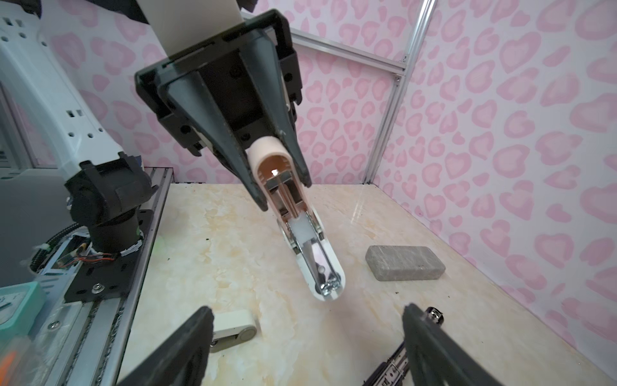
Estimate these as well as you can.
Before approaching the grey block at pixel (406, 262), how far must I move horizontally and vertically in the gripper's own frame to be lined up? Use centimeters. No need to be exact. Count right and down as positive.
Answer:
(21, 23)
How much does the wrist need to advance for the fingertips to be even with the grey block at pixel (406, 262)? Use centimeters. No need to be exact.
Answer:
28
